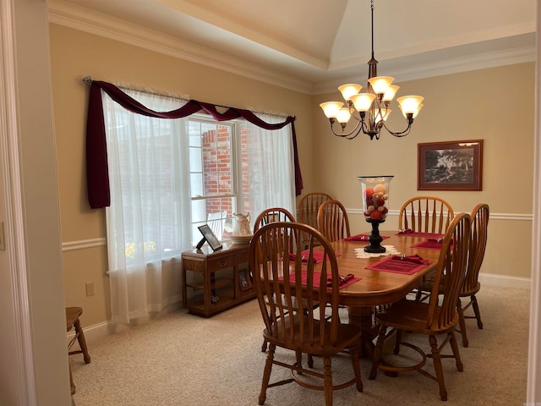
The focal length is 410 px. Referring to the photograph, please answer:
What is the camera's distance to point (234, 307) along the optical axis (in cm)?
404

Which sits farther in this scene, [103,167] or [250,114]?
[250,114]

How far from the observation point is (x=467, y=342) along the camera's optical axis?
119 inches

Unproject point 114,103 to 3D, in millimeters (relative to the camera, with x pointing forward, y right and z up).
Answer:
(3371, -1293, 823)

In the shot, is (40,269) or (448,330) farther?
(448,330)

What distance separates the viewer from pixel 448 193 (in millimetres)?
4863

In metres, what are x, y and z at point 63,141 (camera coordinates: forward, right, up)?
(3.10, -1.58, 0.47)

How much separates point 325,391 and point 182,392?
0.94 m

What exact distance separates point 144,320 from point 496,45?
4438 mm

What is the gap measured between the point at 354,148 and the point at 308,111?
88 cm

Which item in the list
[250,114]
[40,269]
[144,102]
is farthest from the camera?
[250,114]

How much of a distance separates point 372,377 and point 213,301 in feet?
5.83

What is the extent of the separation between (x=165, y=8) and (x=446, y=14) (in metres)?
2.81

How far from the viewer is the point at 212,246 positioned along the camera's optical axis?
394cm

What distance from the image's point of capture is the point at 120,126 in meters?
3.42

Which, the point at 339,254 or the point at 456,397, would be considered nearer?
the point at 456,397

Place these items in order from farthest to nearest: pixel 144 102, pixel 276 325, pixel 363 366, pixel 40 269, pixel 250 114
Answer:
pixel 250 114
pixel 144 102
pixel 363 366
pixel 276 325
pixel 40 269

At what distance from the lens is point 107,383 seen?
103 inches

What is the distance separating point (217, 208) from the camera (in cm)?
451

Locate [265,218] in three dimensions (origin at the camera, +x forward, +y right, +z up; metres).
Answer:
(3.58, -0.05, -0.14)

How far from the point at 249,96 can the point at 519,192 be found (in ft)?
10.5

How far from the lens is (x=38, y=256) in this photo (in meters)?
1.57

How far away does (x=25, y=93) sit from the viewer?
152cm
